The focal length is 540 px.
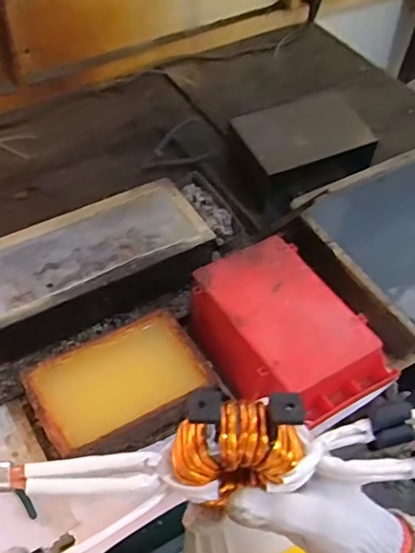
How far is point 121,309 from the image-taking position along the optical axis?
2.548 feet

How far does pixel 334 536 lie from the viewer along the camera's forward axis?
30.4 centimetres

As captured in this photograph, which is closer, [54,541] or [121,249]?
[54,541]

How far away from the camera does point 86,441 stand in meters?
0.559

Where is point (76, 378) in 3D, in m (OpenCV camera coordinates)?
(-0.155, 0.122, 0.618)

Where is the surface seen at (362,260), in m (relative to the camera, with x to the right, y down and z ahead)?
(0.523, -0.039, 1.871)

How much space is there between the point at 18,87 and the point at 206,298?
67.5 cm

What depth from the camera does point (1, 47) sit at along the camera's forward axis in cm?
103.2

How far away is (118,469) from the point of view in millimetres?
312

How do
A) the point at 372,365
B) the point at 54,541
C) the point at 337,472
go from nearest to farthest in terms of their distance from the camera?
the point at 337,472 → the point at 54,541 → the point at 372,365

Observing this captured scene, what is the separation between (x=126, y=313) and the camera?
2.479ft

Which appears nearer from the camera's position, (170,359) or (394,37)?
(170,359)

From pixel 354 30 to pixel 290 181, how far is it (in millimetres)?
974

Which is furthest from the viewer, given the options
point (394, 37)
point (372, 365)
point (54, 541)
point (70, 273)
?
point (394, 37)

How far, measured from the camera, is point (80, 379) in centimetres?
61.8

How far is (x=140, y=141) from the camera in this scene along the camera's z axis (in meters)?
1.008

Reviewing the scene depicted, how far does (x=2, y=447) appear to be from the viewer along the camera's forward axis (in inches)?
24.56

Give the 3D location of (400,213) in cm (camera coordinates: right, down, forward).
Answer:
(55.4, -16.6, 162.0)

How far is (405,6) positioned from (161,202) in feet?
3.743

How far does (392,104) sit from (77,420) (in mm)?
929

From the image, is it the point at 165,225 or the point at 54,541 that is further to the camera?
the point at 165,225

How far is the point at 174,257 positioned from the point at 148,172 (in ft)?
0.843

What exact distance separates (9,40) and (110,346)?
0.670 meters
